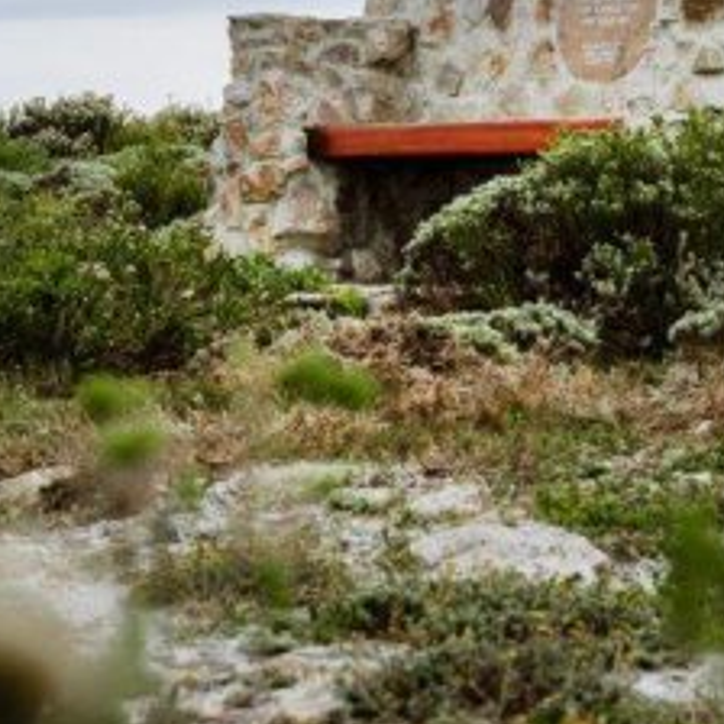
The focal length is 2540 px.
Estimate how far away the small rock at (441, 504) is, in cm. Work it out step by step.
Edge pixels: (404, 508), (488, 494)
Physical size: about 26.0 cm
Size in the image = sqrt((488 - 404)^2 + (508 - 494)^2) = 85 px
Distance from the camera = focal length * physical size / size in the image = 2540 * 26.0 / 85 = 776.9 cm
